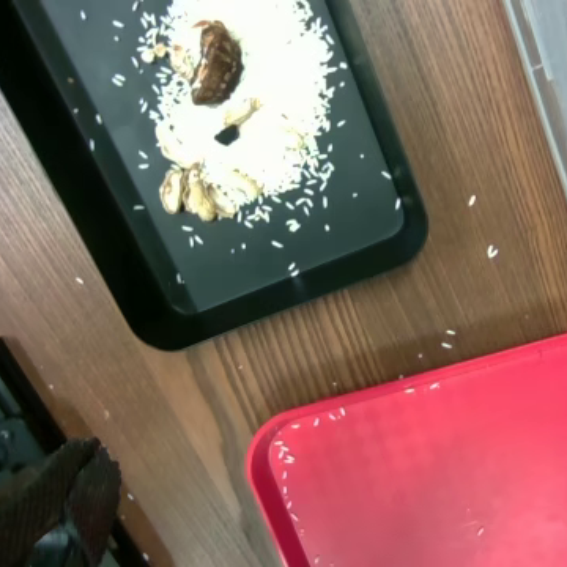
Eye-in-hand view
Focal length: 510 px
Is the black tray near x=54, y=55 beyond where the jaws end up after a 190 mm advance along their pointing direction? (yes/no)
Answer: yes
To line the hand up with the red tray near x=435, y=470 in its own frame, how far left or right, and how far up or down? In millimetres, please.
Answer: It's 54 mm to the right and 215 mm down.
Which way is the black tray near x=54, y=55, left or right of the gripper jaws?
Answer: Left!
